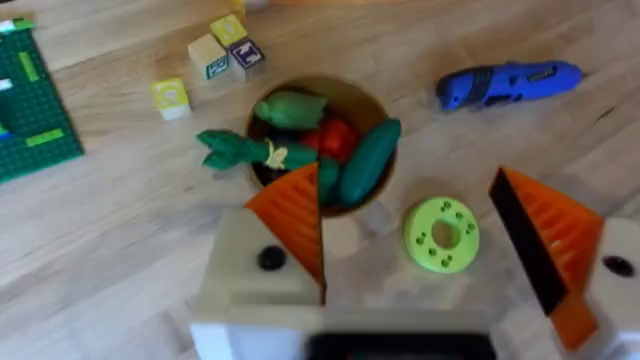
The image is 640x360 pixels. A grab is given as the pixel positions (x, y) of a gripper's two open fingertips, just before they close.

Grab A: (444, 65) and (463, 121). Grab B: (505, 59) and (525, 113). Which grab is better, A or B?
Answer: B

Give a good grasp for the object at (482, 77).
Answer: [[495, 63], [512, 110]]

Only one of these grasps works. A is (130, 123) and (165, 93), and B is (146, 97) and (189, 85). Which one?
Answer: B

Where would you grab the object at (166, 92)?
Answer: [[148, 108], [196, 98]]

